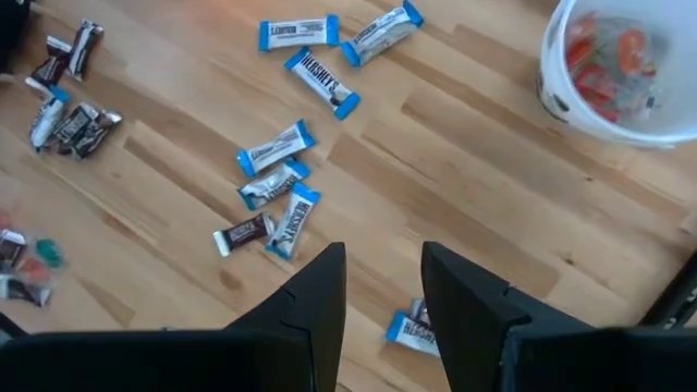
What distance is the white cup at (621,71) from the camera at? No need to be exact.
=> 321 mm.
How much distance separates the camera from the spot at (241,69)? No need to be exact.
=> 433 mm.
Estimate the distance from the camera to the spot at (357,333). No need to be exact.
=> 421 mm.
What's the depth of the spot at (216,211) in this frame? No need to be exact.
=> 447 mm.
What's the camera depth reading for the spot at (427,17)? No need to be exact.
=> 390 mm.
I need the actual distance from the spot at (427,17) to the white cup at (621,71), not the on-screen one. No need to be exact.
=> 197 mm.
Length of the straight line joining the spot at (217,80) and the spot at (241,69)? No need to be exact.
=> 35 mm.
